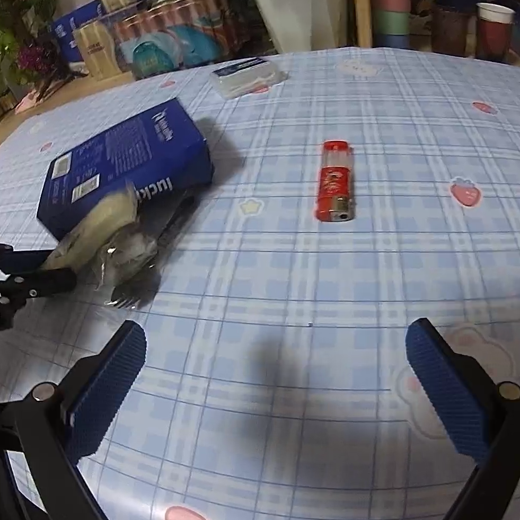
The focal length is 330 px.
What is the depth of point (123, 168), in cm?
23.3
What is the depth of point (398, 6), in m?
0.40
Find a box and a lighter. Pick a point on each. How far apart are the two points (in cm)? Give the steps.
Box: at (157, 150), depth ≈ 23.7 cm
Lighter: at (334, 205), depth ≈ 21.3 cm
Difference in the image plane ≈ 13.8 cm
Depth difference = 23.7 − 21.3 = 2.4 cm
Straight-line distance = √(difference in the image plane² + depth difference²) = √(13.8² + 2.4²) = 14.0 cm
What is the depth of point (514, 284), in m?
0.16
